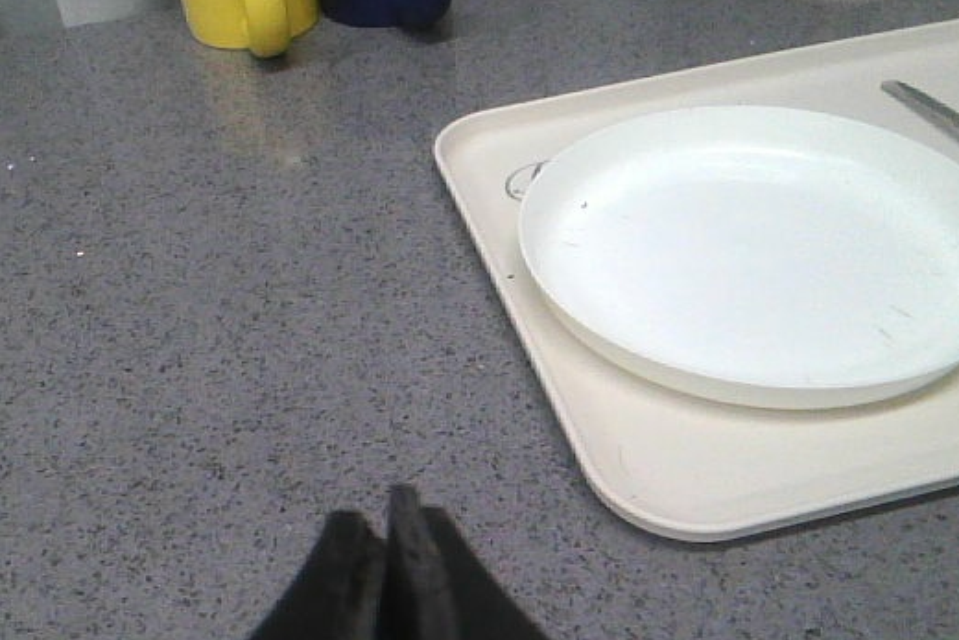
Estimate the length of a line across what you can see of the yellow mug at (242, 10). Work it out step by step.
True size ≈ 8.4 cm
Endpoints: (185, 10), (318, 10)
Apparent size = 318 - 185 = 133 px
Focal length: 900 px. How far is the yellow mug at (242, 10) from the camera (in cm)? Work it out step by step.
Distance from the camera = focal length × true size / apparent size = 900 × 8.4 / 133 = 56.8 cm
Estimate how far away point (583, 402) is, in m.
0.32
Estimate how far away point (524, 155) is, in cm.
44.5
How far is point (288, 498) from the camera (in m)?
0.30
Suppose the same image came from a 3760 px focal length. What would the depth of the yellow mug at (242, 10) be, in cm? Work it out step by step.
Distance from the camera = focal length × true size / apparent size = 3760 × 8.4 / 133 = 237.5 cm
